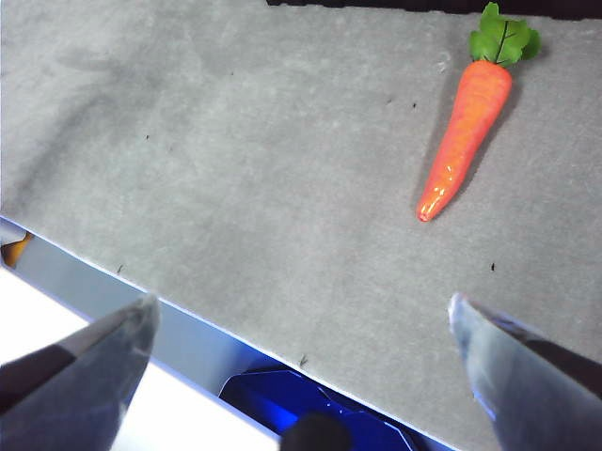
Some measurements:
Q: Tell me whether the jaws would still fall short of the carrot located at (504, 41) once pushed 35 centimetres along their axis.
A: Nope
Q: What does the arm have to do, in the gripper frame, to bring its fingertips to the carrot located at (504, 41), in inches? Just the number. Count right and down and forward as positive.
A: (6.2, -3.4, 9.9)
